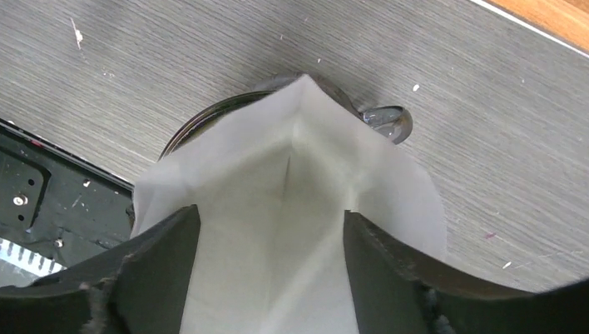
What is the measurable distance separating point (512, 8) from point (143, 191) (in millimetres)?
282

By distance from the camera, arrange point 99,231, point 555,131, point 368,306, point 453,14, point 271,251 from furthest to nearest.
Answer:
point 99,231 → point 555,131 → point 453,14 → point 271,251 → point 368,306

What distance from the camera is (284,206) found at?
0.144 meters

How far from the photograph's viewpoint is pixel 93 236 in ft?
1.098

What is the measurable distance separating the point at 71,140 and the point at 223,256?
0.249 metres

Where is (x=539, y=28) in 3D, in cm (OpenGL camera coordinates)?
(18.1, 10.2, -27.7)

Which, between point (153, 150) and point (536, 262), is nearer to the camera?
point (153, 150)

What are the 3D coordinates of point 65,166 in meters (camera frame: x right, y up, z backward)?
(-0.212, 0.001, -0.319)

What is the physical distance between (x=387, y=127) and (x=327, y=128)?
10.9cm

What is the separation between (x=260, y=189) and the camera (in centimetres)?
13.9

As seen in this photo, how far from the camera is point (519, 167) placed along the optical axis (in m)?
0.311

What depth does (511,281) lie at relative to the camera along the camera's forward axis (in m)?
0.341

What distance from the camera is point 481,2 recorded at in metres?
0.276

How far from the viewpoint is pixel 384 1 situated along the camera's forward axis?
278 millimetres

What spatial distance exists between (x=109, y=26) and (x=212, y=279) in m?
0.244

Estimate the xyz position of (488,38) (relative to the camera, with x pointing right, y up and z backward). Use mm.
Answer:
(148, 98, -284)

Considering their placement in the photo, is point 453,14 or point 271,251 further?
point 453,14

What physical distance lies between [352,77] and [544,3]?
14.1 centimetres

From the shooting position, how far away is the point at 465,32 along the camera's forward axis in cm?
28.3

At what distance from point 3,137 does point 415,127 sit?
0.366 m

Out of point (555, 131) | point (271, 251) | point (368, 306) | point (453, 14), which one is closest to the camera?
point (368, 306)

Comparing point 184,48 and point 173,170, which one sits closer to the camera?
point 173,170

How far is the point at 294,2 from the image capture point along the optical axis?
0.279m
